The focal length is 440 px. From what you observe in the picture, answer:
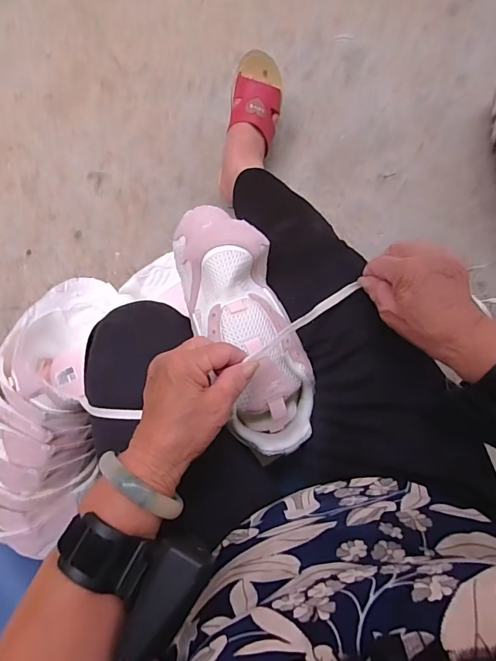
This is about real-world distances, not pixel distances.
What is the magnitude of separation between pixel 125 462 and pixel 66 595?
0.082 metres

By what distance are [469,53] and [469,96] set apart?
0.087 metres

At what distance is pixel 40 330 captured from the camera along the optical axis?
56.8 centimetres

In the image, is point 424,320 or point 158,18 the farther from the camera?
point 158,18

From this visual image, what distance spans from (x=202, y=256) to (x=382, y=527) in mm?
278

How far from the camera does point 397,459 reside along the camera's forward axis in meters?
0.383

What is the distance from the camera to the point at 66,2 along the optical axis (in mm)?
857

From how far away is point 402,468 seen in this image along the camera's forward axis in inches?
14.93

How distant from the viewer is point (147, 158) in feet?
2.716

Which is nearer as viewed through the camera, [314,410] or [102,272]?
[314,410]

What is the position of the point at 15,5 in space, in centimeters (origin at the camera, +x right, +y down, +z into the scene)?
(-45.7, -63.9, 85.6)

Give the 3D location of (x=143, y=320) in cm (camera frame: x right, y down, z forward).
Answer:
(-10.5, -1.0, 43.7)

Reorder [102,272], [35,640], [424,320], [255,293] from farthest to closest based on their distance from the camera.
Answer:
[102,272] > [255,293] > [424,320] > [35,640]

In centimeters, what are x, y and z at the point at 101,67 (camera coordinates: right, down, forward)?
(-28.4, -51.0, 84.4)

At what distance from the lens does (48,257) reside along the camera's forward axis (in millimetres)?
806

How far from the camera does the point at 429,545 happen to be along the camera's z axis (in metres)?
0.308

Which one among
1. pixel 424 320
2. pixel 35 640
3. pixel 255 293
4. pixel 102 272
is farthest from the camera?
pixel 102 272

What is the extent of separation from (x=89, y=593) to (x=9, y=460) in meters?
0.318

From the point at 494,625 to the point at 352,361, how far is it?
9.02 inches

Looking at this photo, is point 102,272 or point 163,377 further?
point 102,272

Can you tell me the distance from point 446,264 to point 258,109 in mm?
489

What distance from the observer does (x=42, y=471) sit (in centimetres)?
51.9

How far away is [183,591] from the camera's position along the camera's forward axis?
0.846ft
